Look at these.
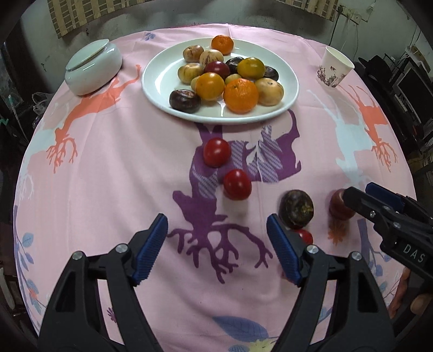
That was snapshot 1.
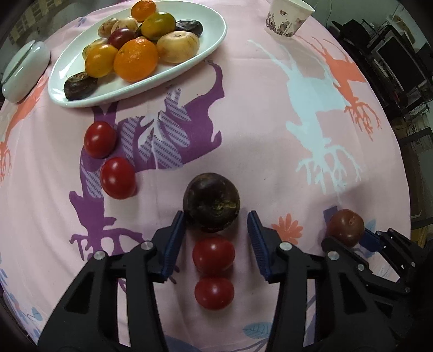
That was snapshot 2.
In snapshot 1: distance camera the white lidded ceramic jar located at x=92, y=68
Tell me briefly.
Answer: 19.9 cm, roughly.
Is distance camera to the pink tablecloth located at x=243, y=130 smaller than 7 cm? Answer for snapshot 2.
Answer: No
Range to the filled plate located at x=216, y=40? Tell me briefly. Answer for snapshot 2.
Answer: I'd say 14.1 cm.
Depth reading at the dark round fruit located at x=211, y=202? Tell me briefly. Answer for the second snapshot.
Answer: Its depth is about 11.1 cm.
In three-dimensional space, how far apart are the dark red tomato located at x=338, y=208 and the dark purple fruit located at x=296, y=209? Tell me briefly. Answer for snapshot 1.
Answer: About 6.1 cm.
